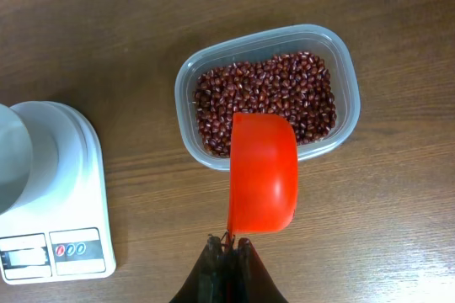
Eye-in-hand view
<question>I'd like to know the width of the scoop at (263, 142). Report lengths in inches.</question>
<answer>Close to 1.0 inches.</answer>
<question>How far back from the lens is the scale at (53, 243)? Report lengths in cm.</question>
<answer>Maybe 32.9 centimeters.</answer>
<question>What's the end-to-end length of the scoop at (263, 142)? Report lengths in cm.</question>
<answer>I'd say 4.5 centimeters.</answer>
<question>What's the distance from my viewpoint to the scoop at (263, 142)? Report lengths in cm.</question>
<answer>Close to 9.8 centimeters.</answer>
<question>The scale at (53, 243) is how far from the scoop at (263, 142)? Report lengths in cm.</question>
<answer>34.6 centimeters or so.</answer>
